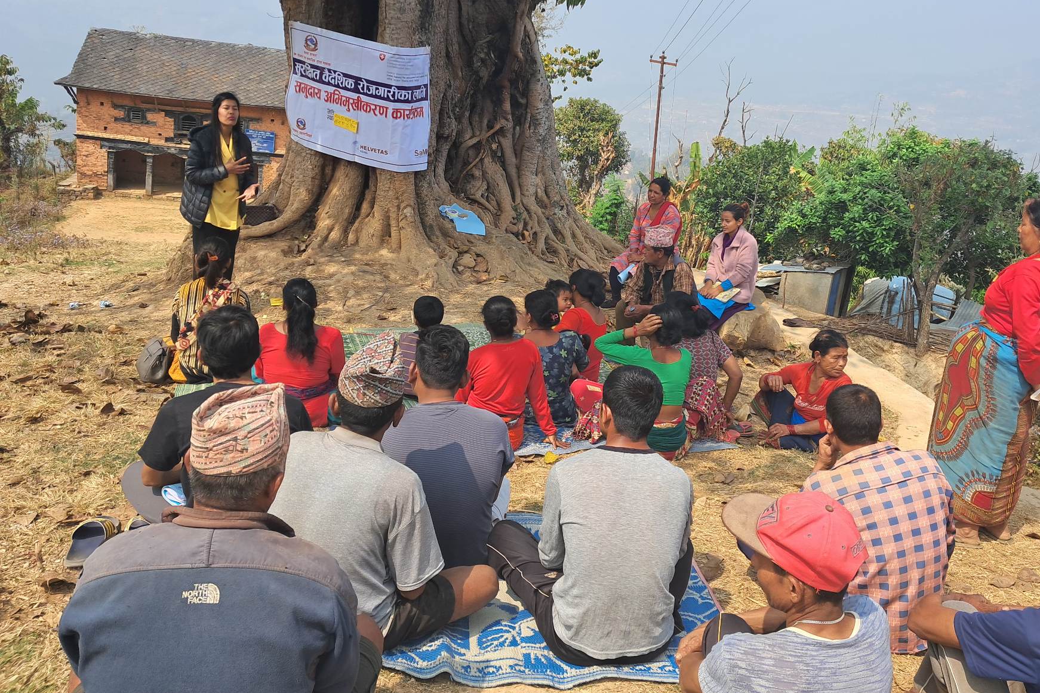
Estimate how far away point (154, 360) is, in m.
5.699
